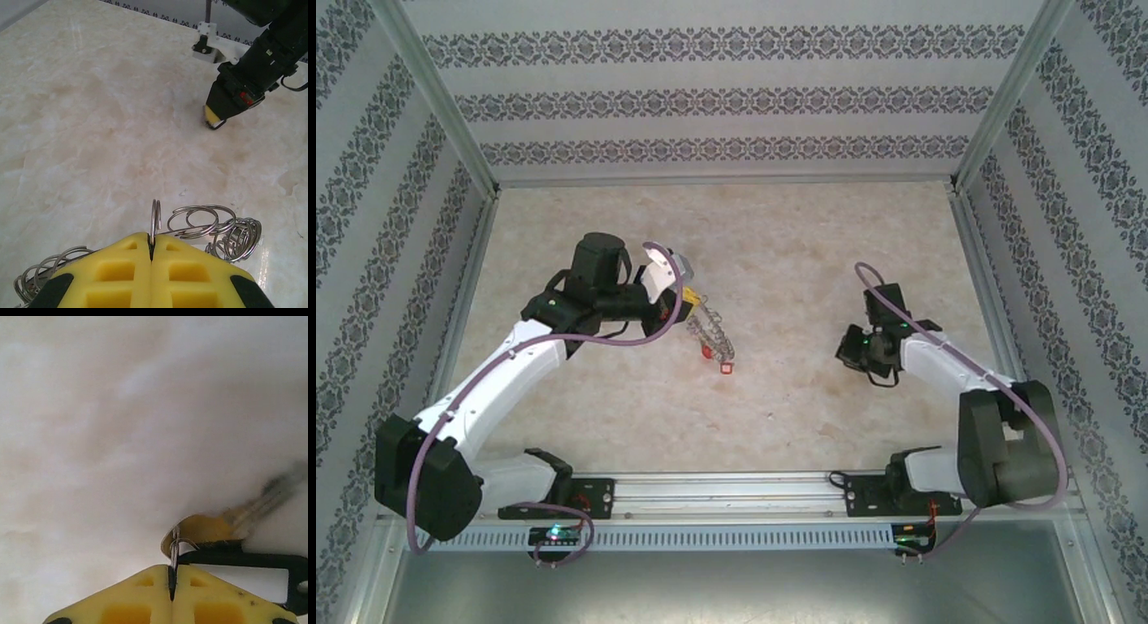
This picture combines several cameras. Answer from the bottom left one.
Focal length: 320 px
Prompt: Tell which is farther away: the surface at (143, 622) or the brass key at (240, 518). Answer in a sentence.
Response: Of the pair the surface at (143, 622) and the brass key at (240, 518), the one farther out is the brass key at (240, 518).

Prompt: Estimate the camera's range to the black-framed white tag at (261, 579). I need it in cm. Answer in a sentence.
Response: The black-framed white tag at (261, 579) lies at roughly 10.0 centimetres from the camera.

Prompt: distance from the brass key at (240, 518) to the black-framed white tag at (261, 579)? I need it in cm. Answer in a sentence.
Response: The distance separating the brass key at (240, 518) and the black-framed white tag at (261, 579) is roughly 2.1 centimetres.

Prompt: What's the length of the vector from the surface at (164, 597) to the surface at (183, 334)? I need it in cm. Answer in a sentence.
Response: The 3D distance between the surface at (164, 597) and the surface at (183, 334) comes to 7.2 centimetres.

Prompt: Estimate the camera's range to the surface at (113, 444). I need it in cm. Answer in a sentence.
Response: In camera coordinates, the surface at (113, 444) has a depth of 11.0 centimetres.

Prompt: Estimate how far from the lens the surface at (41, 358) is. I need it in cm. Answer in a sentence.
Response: In camera coordinates, the surface at (41, 358) has a depth of 11.2 centimetres.

